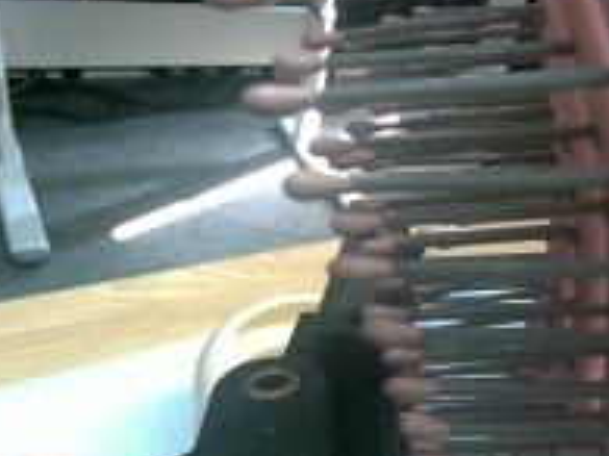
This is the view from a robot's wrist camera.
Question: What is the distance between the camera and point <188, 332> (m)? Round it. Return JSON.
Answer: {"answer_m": 0.47}

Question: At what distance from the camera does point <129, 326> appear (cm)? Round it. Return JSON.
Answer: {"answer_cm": 48}

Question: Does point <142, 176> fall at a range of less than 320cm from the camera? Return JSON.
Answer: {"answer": true}

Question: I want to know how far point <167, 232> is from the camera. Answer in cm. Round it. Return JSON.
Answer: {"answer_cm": 160}

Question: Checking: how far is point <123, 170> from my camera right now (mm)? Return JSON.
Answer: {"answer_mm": 1796}

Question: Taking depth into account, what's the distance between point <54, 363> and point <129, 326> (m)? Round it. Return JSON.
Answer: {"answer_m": 0.05}

